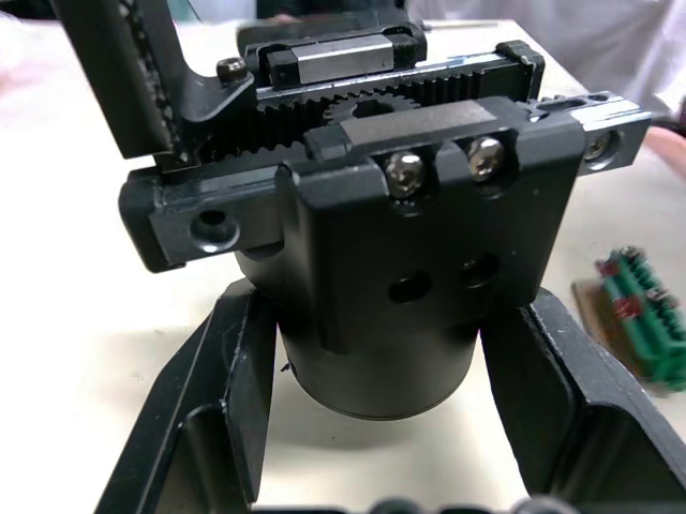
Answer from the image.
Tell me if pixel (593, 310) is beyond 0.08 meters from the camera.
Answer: yes
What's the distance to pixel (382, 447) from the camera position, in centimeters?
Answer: 10.4 centimeters
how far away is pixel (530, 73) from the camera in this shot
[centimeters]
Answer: 7.2 centimeters
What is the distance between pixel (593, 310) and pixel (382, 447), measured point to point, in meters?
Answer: 0.088 meters
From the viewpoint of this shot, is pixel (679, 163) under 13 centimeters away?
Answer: no
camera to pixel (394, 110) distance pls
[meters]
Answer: 0.062 meters
